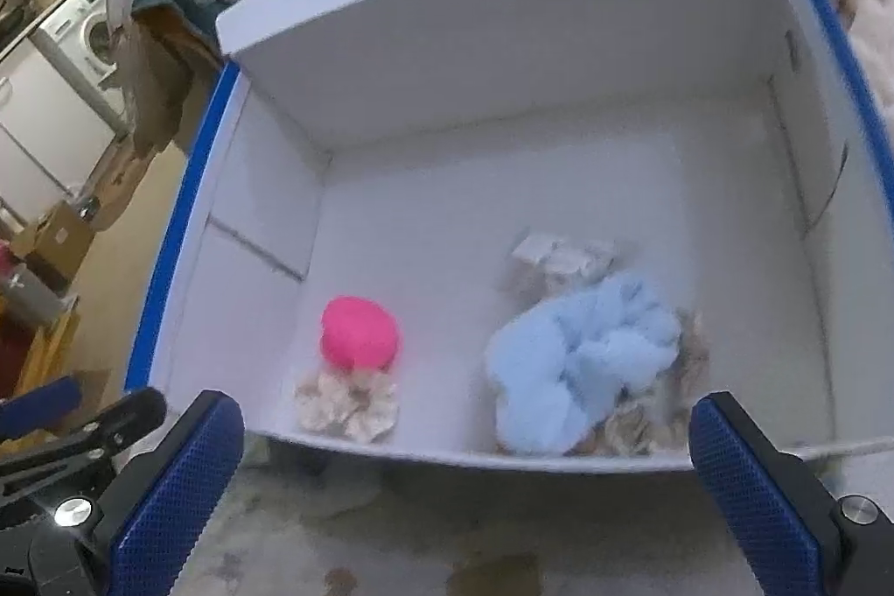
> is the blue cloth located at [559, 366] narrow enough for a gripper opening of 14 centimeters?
yep
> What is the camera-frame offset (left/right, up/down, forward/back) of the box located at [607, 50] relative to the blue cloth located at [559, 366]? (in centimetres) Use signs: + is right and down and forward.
[4.3, -16.5, 7.5]
